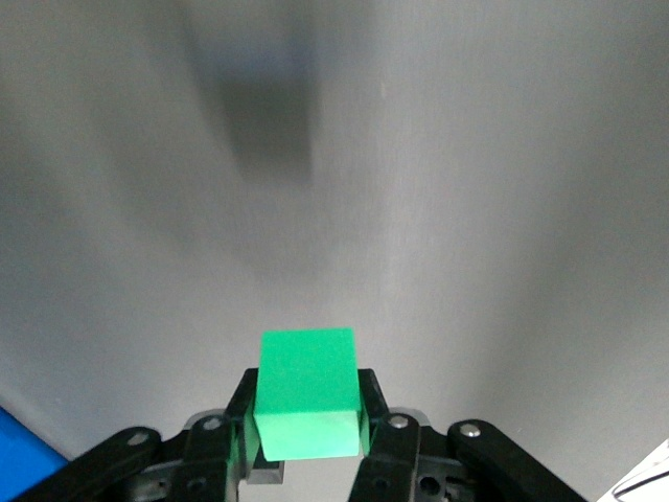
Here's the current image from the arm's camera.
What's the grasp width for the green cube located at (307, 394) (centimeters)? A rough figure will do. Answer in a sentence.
A gripper closing on the green cube located at (307, 394) needs an opening of about 3 centimeters.

